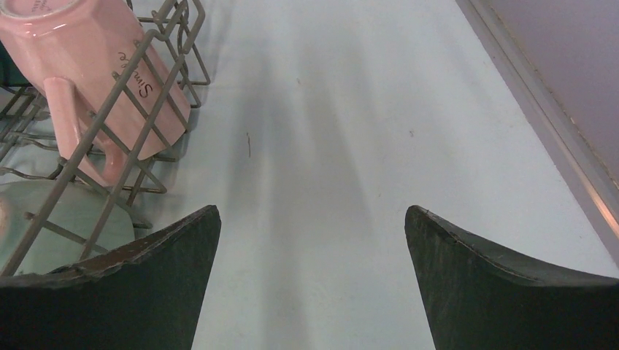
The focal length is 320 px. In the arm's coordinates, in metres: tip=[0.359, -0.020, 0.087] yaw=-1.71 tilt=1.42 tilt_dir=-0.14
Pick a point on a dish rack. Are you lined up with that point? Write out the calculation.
Dish rack: at (20, 134)
Going straight down, the gripper lands at: (316, 261)
Offset right in the image ≈ -0.264 m
Offset up in the image ≈ 0.114 m
Image right, in the arm's axes = (cos(yaw), sin(yaw)) = (cos(-1.71), sin(-1.71)) = (-0.139, -0.990)
Image up, in the arm's axes = (-sin(yaw), cos(yaw)) = (0.990, -0.139)
Move = offset right * image right + offset up * image up = -0.264 * (-0.139, -0.990) + 0.114 * (0.990, -0.139) = (0.150, 0.246) m
Goal = tip + move = (0.359, -0.020) + (0.150, 0.246) = (0.509, 0.226) m
Length of the move = sqrt(0.150^2 + 0.246^2) = 0.288 m
Lined up (within 0.02 m)? 0.288 >= 0.02, so no
